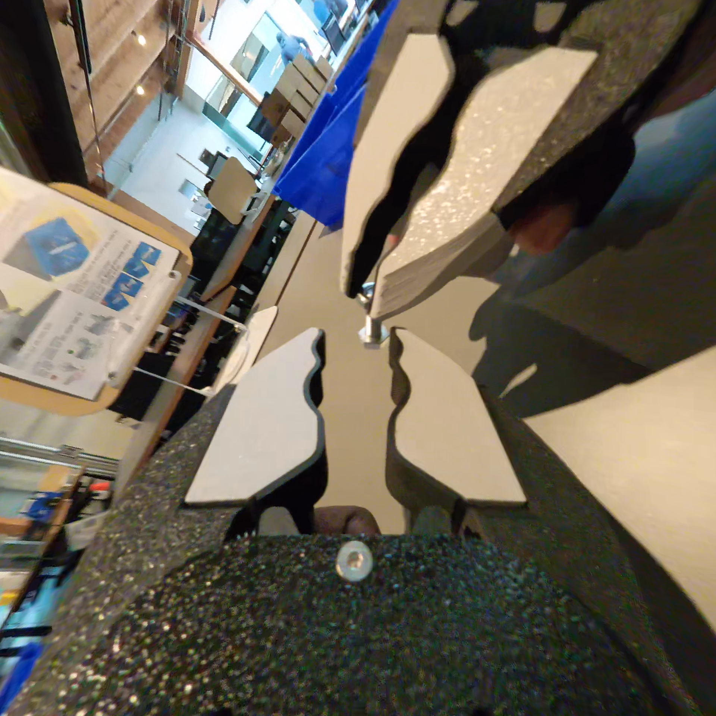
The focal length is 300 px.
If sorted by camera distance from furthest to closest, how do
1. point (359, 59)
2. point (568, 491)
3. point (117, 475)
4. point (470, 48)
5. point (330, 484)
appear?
point (117, 475)
point (359, 59)
point (330, 484)
point (470, 48)
point (568, 491)

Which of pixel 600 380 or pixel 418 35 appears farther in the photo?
pixel 600 380

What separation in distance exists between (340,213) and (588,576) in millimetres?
497

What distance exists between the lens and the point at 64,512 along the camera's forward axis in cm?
329.2

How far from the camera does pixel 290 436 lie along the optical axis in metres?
0.077

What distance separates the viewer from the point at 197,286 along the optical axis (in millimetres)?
2273

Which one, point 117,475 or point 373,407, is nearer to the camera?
point 373,407

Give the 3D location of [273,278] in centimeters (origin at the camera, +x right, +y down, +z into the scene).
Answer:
(-18.7, -17.7, 66.5)

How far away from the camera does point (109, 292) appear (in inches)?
19.29

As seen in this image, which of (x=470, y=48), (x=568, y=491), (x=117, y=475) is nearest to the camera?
(x=568, y=491)

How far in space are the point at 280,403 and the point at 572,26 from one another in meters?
0.126

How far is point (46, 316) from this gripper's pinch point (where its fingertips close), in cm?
56.6

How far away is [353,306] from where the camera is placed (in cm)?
32.5

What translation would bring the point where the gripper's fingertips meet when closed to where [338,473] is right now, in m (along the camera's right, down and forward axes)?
(-0.015, 0.096, 0.082)

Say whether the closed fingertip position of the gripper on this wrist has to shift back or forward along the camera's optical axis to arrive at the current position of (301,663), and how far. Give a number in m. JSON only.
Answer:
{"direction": "back", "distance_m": 0.104}

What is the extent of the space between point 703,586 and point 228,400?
148 millimetres

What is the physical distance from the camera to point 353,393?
256mm

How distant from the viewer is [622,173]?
0.321ft

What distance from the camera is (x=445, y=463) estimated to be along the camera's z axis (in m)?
0.071

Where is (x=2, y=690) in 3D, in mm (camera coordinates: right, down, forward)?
(-329, 307, 278)

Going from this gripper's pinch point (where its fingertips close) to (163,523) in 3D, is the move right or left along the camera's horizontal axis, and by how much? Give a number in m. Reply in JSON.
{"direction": "left", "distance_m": 0.038}

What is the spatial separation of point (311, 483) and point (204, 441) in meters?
0.029

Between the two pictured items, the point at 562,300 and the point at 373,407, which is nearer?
the point at 562,300

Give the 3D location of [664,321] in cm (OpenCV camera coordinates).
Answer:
(12.3, -1.5, 12.0)

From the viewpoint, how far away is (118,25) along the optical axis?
4465 millimetres

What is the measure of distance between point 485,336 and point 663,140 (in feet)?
0.420

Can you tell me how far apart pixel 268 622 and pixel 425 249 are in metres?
0.099
